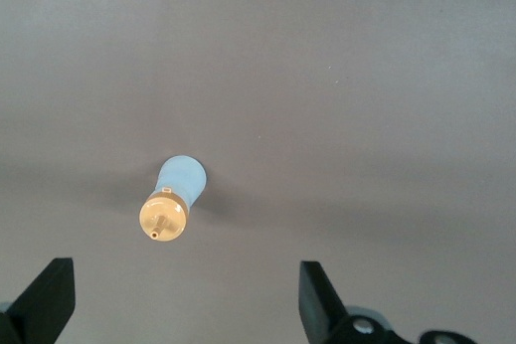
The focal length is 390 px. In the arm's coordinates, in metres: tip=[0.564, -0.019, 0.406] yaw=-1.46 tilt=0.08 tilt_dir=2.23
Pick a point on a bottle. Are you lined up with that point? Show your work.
Bottle: at (180, 184)
Going straight down, the gripper lands at: (223, 125)
Error right in the picture ≈ -0.051 m
Error up in the picture ≈ -0.057 m
Picture right, in the arm's axes = (cos(yaw), sin(yaw)) = (cos(-1.46), sin(-1.46)) = (0.111, -0.994)
Picture up, in the arm's axes = (-sin(yaw), cos(yaw)) = (0.994, 0.111)
Move = error right · picture right + error up · picture up = -0.051 · (0.111, -0.994) + (-0.057) · (0.994, 0.111) = (-0.062, 0.044) m
Target = tip + move = (0.564, -0.019) + (-0.062, 0.044) = (0.502, 0.025) m
Length of the move = √((-0.062)² + 0.044²) = 0.076 m
Lined up (within 0.02 m)? 0.076 ≥ 0.02, so no
